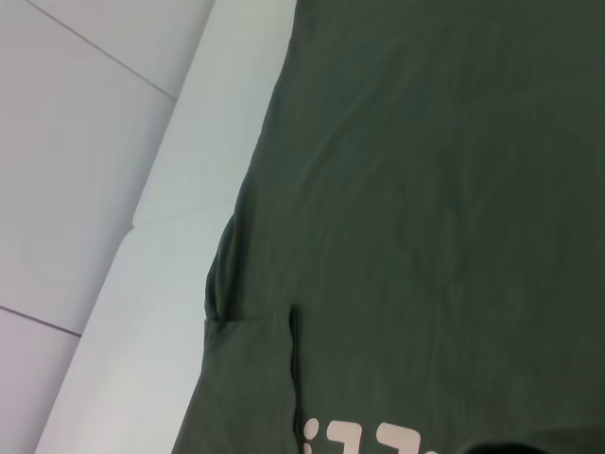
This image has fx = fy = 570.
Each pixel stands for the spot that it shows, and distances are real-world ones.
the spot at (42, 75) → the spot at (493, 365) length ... 73.5 centimeters
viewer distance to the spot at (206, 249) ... 61.3 centimeters
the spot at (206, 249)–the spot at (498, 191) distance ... 34.8 centimeters
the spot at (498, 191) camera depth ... 35.1 centimeters
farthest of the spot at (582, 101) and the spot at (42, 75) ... the spot at (42, 75)
